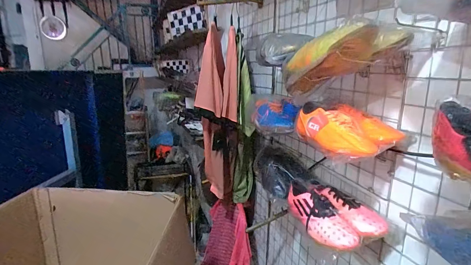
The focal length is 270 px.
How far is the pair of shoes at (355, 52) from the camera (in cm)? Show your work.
Edges: (287, 92), (410, 30)
Real size ≈ 31.2 cm
Apparent size = √((410 − 287)² + (92 − 30)²) = 138 px
Distance from the camera = focal length × real size ÷ apparent size = 270 × 31.2 ÷ 138 = 61.0 cm
